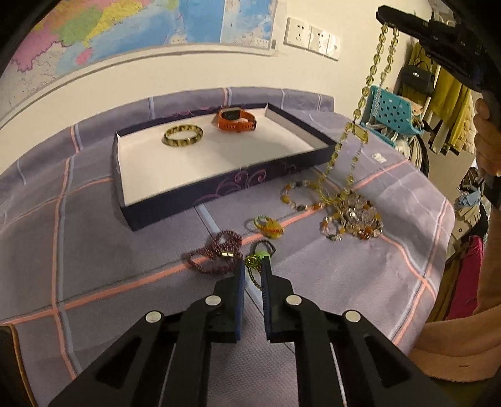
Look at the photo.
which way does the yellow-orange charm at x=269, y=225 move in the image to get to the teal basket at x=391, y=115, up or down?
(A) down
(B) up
B
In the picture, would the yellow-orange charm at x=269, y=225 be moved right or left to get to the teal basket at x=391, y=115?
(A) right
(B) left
A
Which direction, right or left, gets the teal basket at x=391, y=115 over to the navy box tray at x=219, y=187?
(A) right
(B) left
B
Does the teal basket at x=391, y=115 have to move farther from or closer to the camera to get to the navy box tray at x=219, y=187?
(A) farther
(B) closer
B
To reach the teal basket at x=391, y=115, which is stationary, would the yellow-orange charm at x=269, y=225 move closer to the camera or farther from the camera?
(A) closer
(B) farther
B
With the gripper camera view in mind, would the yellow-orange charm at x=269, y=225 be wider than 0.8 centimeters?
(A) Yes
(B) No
A
